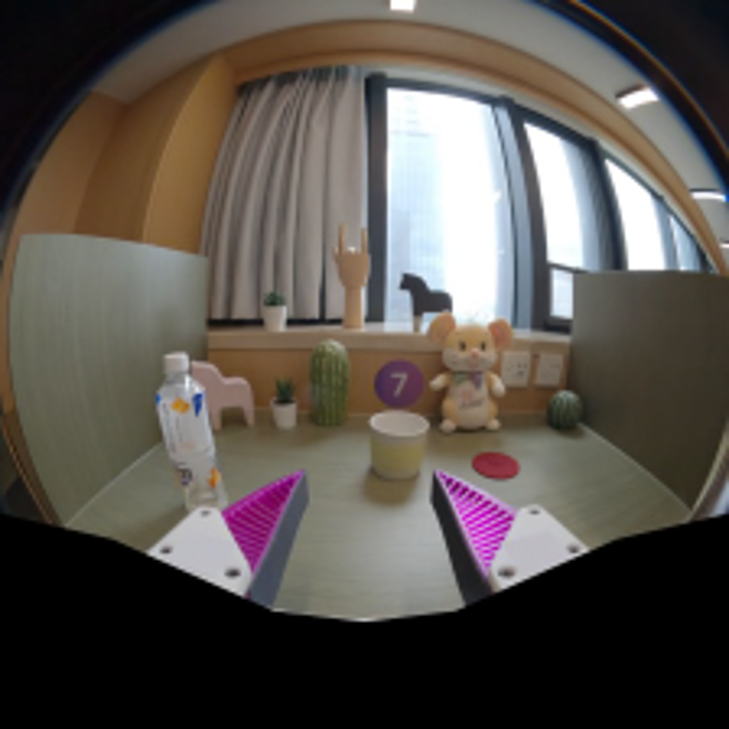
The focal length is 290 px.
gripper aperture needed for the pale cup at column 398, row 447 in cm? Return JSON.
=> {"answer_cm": 7.8}
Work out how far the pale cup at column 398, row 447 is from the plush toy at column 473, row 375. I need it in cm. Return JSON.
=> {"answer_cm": 27.1}
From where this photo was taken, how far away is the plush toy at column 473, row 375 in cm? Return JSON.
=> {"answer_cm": 57.9}
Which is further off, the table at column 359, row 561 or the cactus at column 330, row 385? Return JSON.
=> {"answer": "cactus"}
